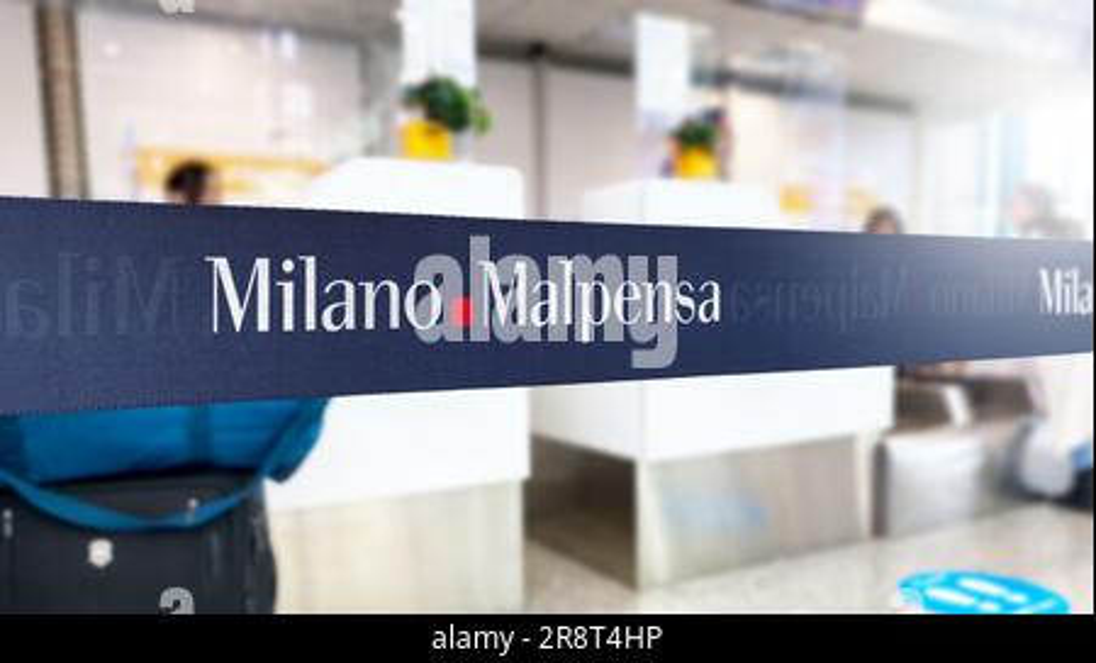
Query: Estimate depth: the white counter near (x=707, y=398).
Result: 3.30 m
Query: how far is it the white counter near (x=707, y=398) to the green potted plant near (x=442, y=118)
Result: 1.24 m
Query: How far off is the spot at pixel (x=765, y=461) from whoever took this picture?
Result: 3.59 m
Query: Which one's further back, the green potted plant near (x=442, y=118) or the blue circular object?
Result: the green potted plant
